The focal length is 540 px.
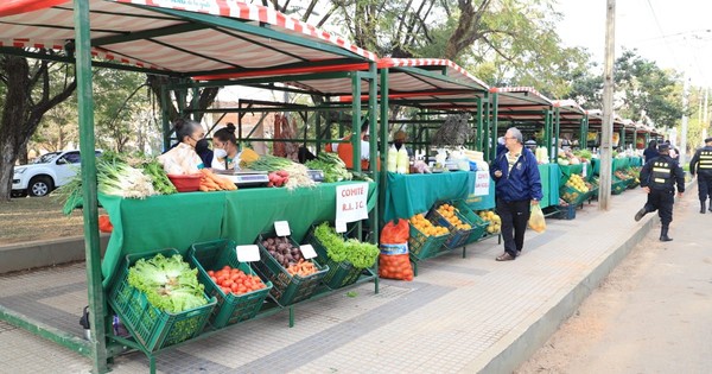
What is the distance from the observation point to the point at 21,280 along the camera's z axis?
21.1ft

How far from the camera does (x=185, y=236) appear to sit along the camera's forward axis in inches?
163

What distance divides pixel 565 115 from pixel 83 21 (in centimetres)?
1646

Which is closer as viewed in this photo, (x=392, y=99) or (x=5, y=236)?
(x=5, y=236)

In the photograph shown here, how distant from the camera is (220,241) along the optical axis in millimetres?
4453

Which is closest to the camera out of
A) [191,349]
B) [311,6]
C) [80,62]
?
[80,62]

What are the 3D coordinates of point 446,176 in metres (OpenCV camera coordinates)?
(1.27, -0.15, 7.52)

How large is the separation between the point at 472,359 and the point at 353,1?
36.2ft

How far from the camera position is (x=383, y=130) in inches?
262

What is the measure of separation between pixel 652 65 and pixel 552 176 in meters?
32.8

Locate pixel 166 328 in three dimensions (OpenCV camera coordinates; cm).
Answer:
(-126, 94, 357)

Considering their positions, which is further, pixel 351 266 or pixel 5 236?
pixel 5 236

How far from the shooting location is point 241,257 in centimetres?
444

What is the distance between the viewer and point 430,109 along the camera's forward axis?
13070 mm

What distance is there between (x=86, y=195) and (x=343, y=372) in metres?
2.18

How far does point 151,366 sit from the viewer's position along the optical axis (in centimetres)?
375

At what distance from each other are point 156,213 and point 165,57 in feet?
9.32

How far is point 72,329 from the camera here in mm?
4828

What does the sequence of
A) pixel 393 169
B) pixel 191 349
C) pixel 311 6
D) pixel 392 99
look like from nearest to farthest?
pixel 191 349 < pixel 393 169 < pixel 392 99 < pixel 311 6

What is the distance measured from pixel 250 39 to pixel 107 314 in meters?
2.71

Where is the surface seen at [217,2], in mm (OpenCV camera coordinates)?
(-1029, -1369, 4004)

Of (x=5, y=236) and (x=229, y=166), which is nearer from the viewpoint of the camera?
(x=229, y=166)

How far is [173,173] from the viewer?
4.14 meters
